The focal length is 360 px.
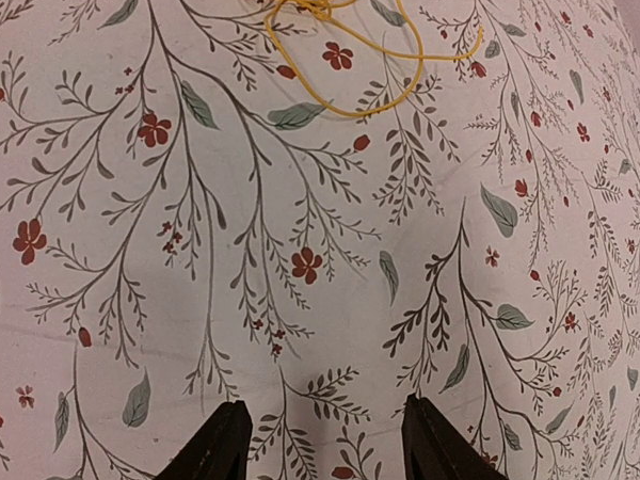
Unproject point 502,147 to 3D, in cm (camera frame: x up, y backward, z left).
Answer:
(5.4, -19.1, -10.8)

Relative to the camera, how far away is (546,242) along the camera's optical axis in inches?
7.69

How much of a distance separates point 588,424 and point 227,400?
0.26 m

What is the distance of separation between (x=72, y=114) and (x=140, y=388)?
123mm

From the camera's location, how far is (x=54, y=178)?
0.13 meters

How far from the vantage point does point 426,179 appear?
0.17 meters

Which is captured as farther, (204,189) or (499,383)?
(499,383)

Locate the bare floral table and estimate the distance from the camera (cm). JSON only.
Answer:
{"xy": [297, 298], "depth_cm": 15.1}

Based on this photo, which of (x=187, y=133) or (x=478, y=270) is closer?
(x=187, y=133)

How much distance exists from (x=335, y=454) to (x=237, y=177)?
133mm

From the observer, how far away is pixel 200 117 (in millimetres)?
146

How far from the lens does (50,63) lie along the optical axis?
5.00 inches

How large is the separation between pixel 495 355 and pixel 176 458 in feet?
0.56

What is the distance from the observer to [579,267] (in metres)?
0.20

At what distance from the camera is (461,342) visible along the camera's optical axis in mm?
172

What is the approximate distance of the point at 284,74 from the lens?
0.16 meters

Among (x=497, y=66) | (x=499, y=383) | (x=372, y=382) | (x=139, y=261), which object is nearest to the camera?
(x=139, y=261)

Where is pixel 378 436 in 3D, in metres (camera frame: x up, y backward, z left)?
(-0.094, -0.156, -0.028)
